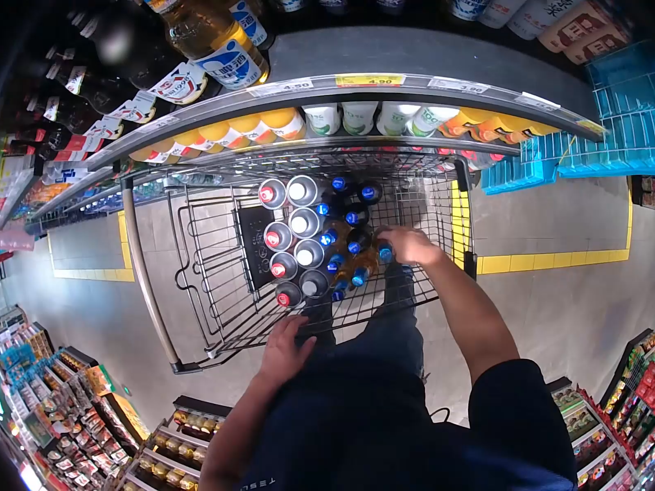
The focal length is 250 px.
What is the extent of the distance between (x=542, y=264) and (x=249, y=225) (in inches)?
66.21

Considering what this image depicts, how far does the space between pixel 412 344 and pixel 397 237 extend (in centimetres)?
24.4

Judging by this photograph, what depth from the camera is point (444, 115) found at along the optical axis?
18.05 inches

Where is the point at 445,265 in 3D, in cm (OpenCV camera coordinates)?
(21.2, 3.5, 41.9)

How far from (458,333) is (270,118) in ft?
1.886

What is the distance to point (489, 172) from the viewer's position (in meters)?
0.880

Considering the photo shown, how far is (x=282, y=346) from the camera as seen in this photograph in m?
0.435

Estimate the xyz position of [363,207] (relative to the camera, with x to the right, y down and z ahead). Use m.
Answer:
(0.088, -0.094, 0.618)

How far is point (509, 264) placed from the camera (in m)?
1.206

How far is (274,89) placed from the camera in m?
0.307

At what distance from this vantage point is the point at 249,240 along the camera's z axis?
66.2 centimetres

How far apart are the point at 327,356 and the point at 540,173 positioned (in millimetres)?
811

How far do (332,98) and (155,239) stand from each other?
61.00 inches

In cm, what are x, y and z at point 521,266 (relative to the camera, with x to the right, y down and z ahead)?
(116.7, 11.0, 119.3)

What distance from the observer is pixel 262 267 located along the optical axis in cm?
69.5

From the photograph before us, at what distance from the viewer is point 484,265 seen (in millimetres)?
1229

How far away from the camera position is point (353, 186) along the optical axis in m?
0.701
